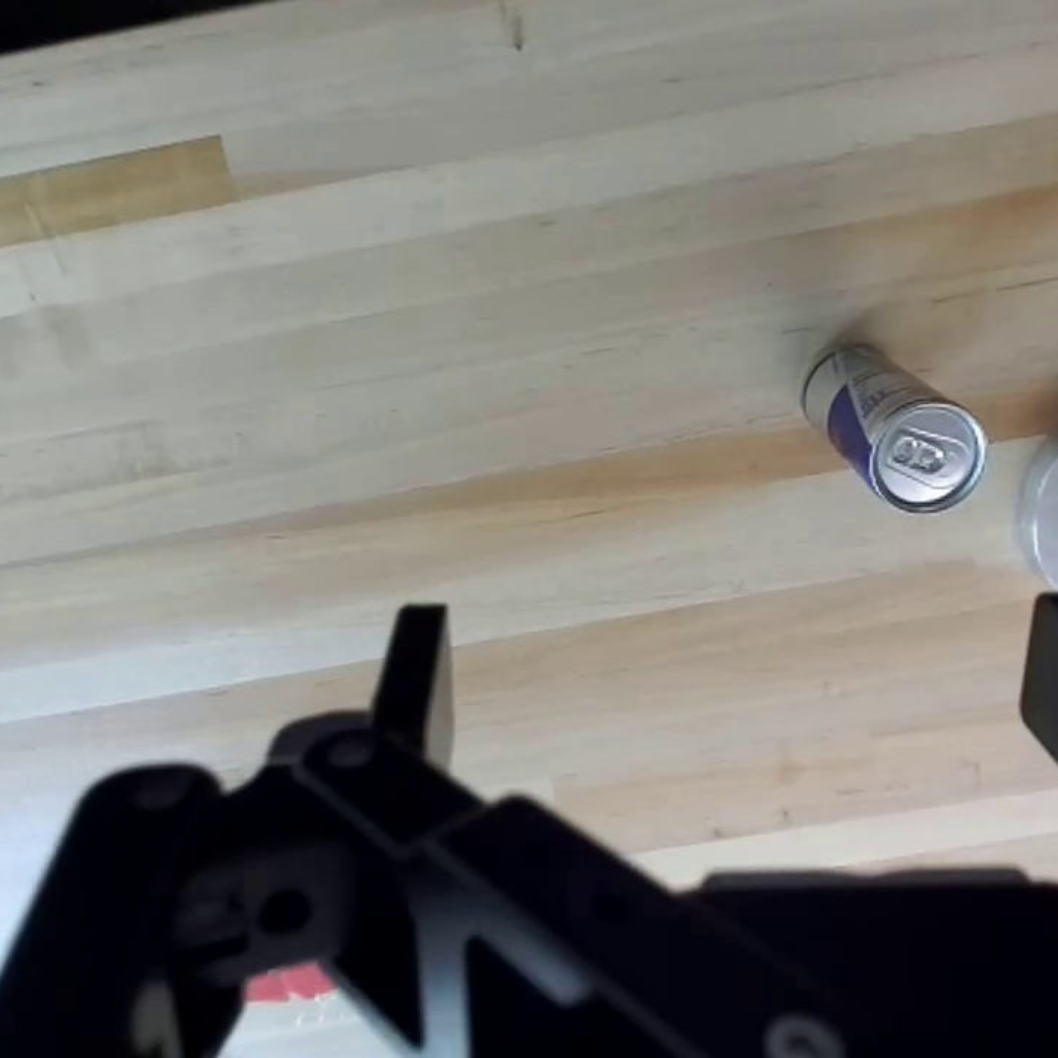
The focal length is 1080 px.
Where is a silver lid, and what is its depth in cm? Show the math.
Location: (927, 453)
Edge pixels: (874, 451), (983, 463)
Apparent span = sqrt((983 - 874)^2 + (463 - 451)^2) = 110 px
Physical span: about 5.1 cm
Depth = focal length * physical span / apparent span = 1080 * 5.1 / 110 = 50.1 cm
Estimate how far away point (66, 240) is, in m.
0.576
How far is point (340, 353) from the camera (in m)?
0.598
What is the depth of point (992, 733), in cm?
68.2
